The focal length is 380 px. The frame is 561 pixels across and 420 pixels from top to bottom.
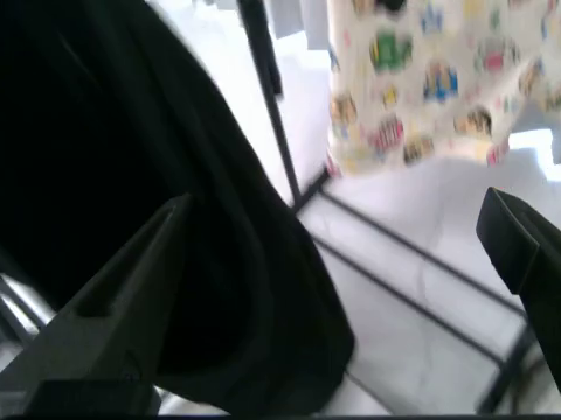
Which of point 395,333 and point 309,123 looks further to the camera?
point 309,123

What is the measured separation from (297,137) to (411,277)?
0.58m

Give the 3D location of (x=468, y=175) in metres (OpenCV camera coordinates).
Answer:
(0.556, -0.102, 1.074)

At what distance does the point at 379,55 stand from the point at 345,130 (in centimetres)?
9.4

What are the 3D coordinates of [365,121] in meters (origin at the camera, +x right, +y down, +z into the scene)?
(0.102, -0.105, 0.447)

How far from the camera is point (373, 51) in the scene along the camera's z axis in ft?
1.24

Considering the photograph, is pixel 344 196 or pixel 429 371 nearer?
pixel 429 371

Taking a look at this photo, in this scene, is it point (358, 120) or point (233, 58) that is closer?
point (358, 120)

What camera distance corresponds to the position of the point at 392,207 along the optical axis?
3.568 feet

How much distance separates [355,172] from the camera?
1.673 ft

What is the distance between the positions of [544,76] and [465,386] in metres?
0.72

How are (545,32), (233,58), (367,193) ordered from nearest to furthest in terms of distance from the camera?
(545,32) < (367,193) < (233,58)

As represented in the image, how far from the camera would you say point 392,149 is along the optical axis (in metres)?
0.49

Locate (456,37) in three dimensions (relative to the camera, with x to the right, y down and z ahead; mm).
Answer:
(182, -179, 375)

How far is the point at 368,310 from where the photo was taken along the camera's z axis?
0.97 metres

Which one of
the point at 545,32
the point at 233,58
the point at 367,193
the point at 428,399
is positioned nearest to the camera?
the point at 545,32

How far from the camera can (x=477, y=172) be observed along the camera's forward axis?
107.1cm

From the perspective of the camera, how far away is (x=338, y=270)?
40.77 inches

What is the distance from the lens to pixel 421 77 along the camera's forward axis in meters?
0.42

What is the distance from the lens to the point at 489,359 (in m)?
0.86

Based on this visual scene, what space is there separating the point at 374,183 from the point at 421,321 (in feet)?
1.39

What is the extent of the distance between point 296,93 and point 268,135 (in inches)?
7.80

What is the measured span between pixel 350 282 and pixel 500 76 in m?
0.69
